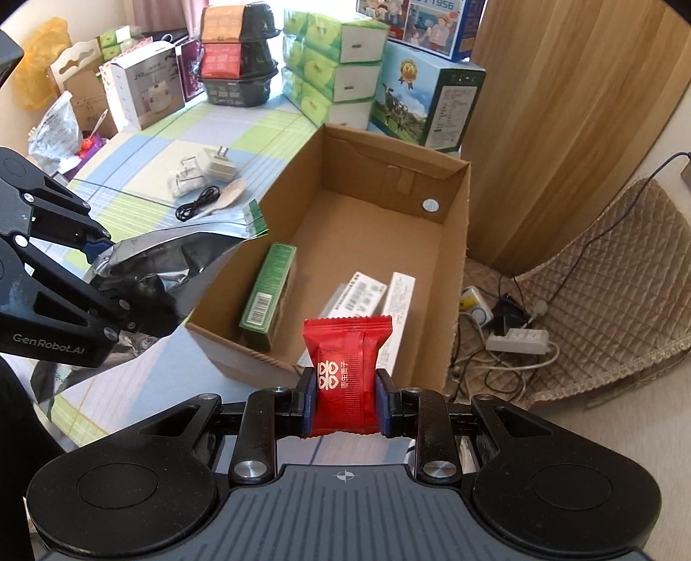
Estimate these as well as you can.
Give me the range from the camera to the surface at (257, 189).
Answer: From where the picture was taken, the surface at (257, 189) is about 0.511 metres away.
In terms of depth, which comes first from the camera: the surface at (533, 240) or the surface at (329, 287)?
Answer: Depth-wise, of the surface at (533, 240) and the surface at (329, 287), the nearer is the surface at (329, 287).
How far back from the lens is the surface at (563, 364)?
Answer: The surface at (563, 364) sits 0.596 metres from the camera.
